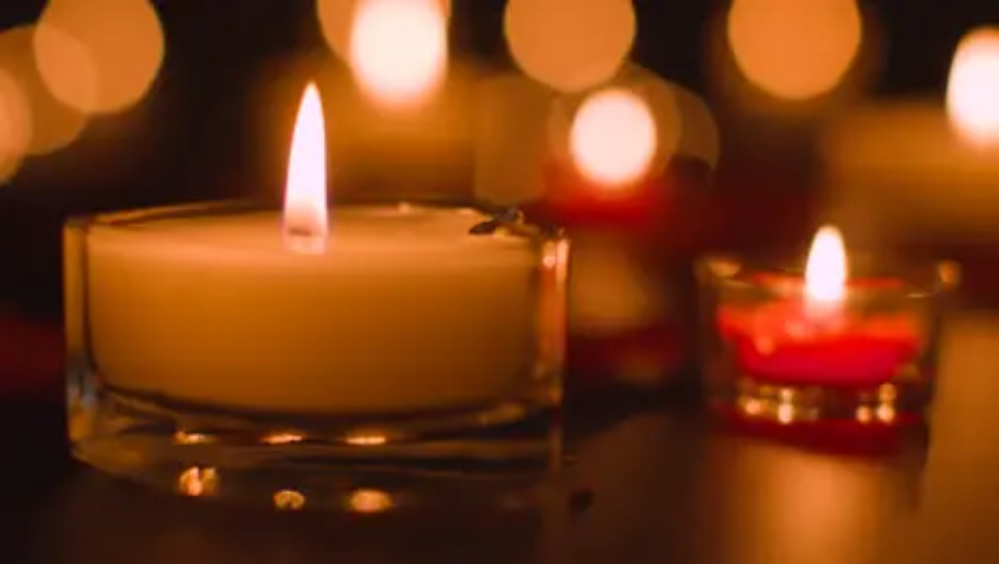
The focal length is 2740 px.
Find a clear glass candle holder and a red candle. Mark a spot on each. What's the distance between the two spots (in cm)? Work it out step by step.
Clear glass candle holder: at (312, 345), depth ≈ 39.6 cm
Red candle: at (820, 330), depth ≈ 47.6 cm
Difference in the image plane ≈ 8.3 cm
Depth difference = 47.6 - 39.6 = 8.0 cm
Distance = sqrt(difference in the image plane^2 + depth difference^2) = sqrt(8.3^2 + 8.0^2) = 11.5 cm
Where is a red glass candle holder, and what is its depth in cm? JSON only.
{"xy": [822, 342], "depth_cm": 47.4}
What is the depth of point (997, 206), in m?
0.696
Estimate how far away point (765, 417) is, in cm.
46.9
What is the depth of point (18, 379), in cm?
47.8
